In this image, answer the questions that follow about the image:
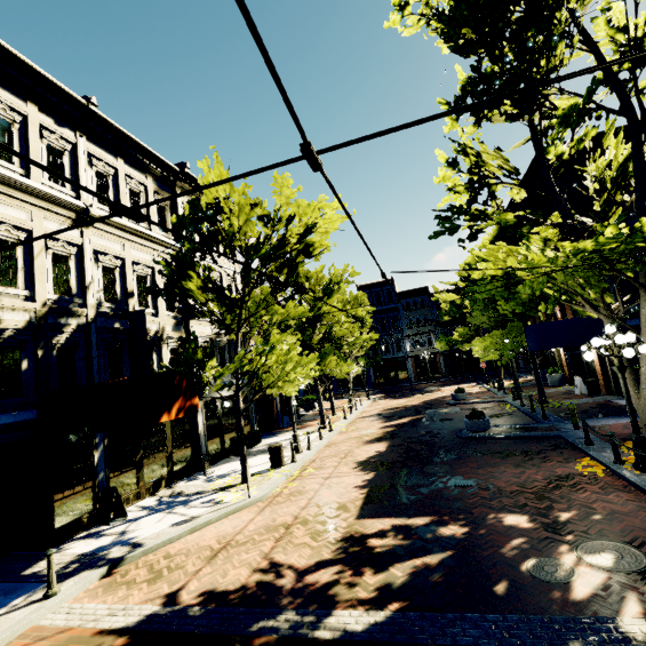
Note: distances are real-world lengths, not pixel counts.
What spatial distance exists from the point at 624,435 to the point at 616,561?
8.21 m

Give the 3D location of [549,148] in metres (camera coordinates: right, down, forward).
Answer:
(5.86, -4.53, 9.33)

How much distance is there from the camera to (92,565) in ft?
28.4

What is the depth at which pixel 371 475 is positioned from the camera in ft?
41.3

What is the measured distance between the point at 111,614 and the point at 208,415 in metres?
10.7

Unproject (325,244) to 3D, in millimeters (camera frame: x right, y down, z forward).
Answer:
(98, -3135, 14445)

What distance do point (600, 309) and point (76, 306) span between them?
16.4 m

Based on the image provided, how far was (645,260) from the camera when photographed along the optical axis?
27.5ft

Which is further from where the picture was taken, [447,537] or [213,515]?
[213,515]

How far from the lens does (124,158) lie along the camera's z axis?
49.3 ft

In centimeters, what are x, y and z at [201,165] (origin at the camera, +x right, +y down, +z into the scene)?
(-434, -567, 1305)

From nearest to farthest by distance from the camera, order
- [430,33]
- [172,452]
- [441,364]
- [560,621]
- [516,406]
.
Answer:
[560,621], [430,33], [172,452], [516,406], [441,364]

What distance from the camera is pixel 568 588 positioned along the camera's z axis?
5656 mm

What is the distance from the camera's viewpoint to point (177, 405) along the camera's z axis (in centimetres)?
993

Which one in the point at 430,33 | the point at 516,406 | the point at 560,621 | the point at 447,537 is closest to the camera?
the point at 560,621

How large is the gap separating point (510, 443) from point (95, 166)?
18.8 metres

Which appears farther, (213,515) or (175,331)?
(175,331)

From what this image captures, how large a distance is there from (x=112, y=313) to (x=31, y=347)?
116 inches

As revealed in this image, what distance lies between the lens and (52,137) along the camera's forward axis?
12075 millimetres

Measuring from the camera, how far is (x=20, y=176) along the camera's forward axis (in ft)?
34.9

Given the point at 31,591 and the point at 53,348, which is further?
the point at 53,348

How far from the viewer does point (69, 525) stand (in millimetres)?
10549

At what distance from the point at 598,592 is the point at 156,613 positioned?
7246mm
